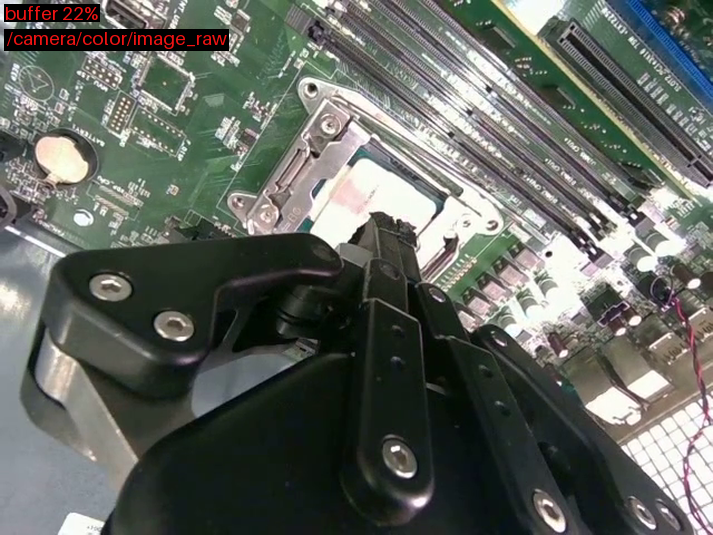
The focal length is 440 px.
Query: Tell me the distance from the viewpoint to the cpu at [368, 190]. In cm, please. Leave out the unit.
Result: 17.6
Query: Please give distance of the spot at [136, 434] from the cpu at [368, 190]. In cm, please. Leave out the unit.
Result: 13.0
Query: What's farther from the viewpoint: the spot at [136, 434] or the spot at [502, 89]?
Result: spot at [502, 89]
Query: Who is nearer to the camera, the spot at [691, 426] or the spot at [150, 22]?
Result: spot at [150, 22]
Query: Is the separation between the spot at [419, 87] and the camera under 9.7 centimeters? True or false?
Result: False.
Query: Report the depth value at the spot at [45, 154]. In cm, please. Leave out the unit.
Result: 17.1
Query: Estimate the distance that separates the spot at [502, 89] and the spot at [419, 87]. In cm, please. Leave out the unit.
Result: 3.1
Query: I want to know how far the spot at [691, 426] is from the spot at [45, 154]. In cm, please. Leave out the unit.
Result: 29.4
